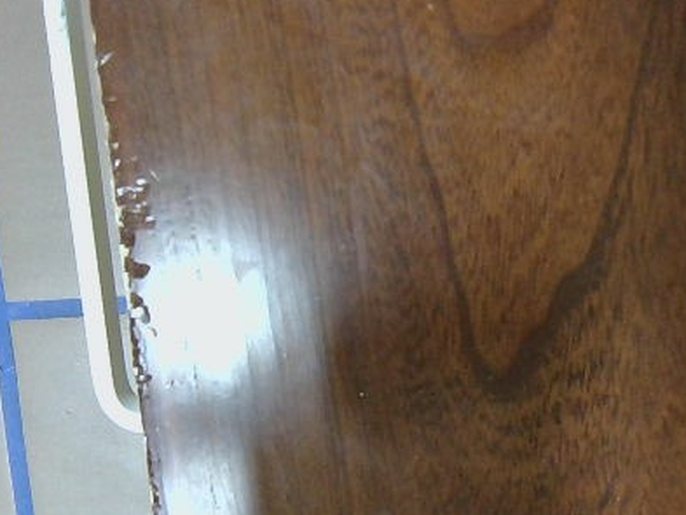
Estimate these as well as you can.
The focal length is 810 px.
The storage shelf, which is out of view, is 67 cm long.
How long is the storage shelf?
The storage shelf is 67 cm long.
Need the closer of the surface at (238, 131) and the whitish handle near (82, 191) to the camera. Format: JSON
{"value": "surface at (238, 131)"}
Checking: how far is the surface at (529, 248) from my camera right now? (in centimeters) Format: JSON
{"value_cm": 22.4}
What is the depth value of the surface at (337, 332)? (in centimeters) Format: JSON
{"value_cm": 23.2}
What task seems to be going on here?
The camera seems to be looking closely at a glossy wood-grain surface with a chipped edge, but the exact task isn't clear.
Q: distance between the surface at (238, 131) and the whitish handle near (82, 191)? (in centimeters) Format: JSON
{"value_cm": 11.5}
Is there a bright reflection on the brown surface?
Yes, there is.
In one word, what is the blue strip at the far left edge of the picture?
Tape
